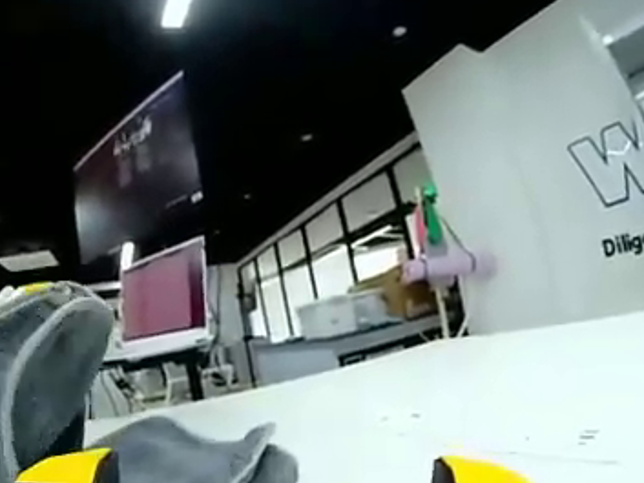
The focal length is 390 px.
Question: How far is it from the towel at <181, 476> over to the table at <573, 376>? No need to be exact. Don't use digits.
Answer: Forty-two centimetres.

Question: Seen from the camera, which is farther off, the table at <573, 376> or the towel at <181, 476>?
Answer: The table.

Question: How far away from the viewer does pixel <155, 281> sit? No need to be exact. Don't use digits.
Answer: Ninety-seven centimetres.

Question: From the camera, how far is pixel <128, 243>? No need to be exact. Don't use digits.
Answer: Ninety-three centimetres.

Question: What's the distance from my viewpoint to pixel <183, 183>? No need to be exact. Don't use digits.
Answer: Eighty-three centimetres.

Question: i need the depth for pixel <300, 133>
No need to be exact. Don't use digits.
Answer: Three hundred sixty-three centimetres.

